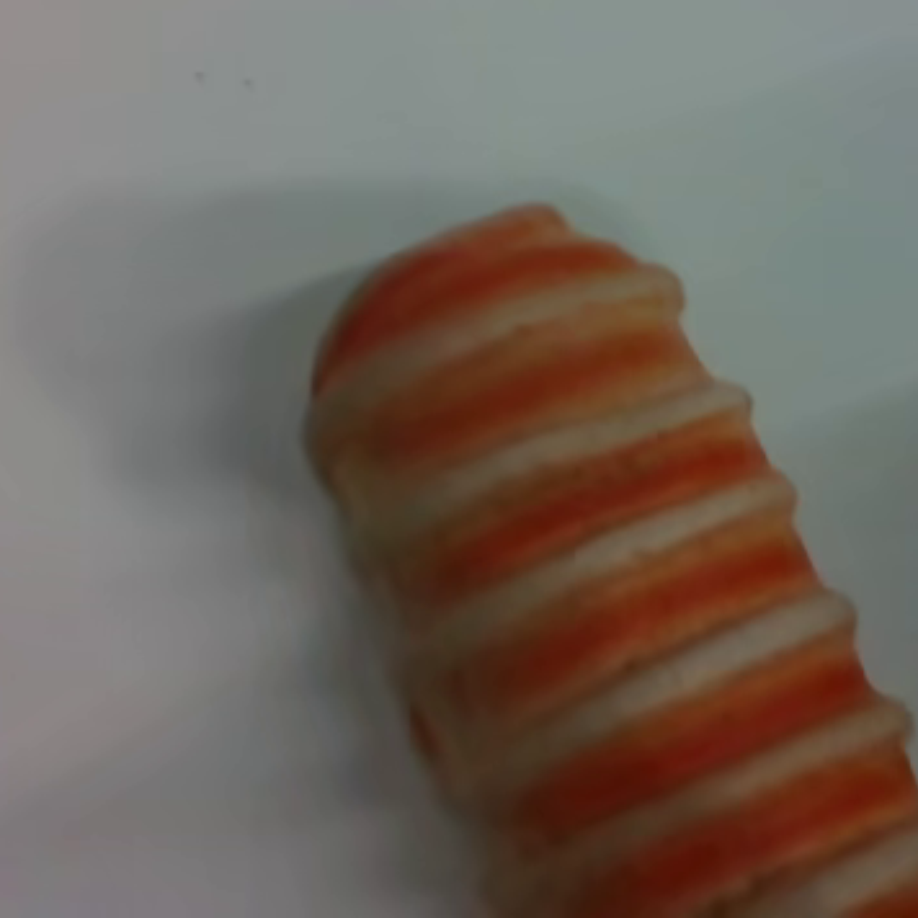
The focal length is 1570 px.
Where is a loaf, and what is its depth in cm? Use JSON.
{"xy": [602, 584], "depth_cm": 20.9}
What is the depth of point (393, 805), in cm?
23.8
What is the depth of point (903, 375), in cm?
27.2
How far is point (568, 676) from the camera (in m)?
0.206
